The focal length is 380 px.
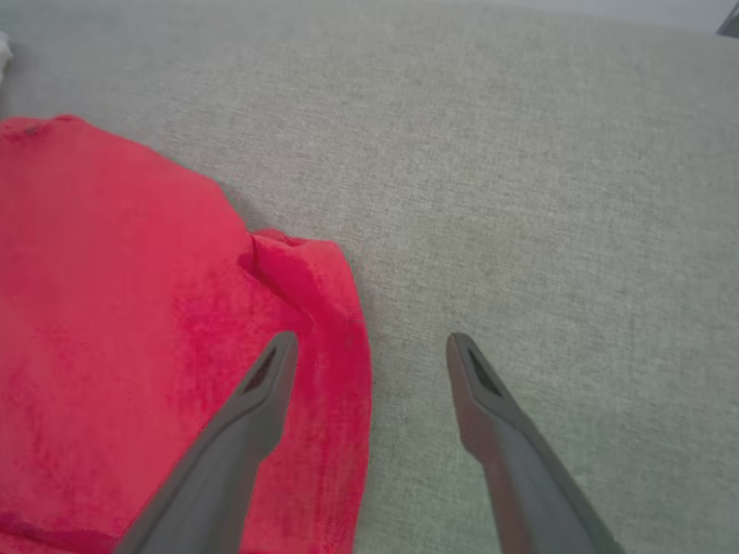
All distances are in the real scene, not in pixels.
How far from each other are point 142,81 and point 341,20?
128 millimetres

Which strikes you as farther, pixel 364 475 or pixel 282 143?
pixel 282 143

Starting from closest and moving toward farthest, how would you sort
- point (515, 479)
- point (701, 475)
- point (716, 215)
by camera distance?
point (515, 479), point (701, 475), point (716, 215)

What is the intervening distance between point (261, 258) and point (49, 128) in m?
0.144

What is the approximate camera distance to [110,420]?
0.483 feet

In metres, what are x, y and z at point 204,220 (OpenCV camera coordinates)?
(-0.071, -0.024, 0.164)

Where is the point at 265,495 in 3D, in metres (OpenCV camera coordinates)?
(-0.038, 0.080, 0.132)

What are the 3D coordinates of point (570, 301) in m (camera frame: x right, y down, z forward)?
(0.082, 0.010, 0.154)

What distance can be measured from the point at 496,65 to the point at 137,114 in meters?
0.204

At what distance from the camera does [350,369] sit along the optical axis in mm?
143

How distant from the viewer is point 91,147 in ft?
0.615

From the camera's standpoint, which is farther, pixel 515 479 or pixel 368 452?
pixel 368 452

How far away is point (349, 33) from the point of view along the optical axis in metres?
0.241

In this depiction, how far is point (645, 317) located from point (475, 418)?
113 mm

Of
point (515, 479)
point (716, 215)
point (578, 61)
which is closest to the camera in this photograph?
point (515, 479)

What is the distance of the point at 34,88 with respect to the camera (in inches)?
9.51

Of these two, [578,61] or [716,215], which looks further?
[578,61]

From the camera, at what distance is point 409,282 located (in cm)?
16.2

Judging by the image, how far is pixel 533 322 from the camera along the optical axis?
15.2cm

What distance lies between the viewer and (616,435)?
0.134m

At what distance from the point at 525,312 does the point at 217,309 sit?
12.5 centimetres

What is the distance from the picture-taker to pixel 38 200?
186 mm

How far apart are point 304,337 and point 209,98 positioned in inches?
6.16
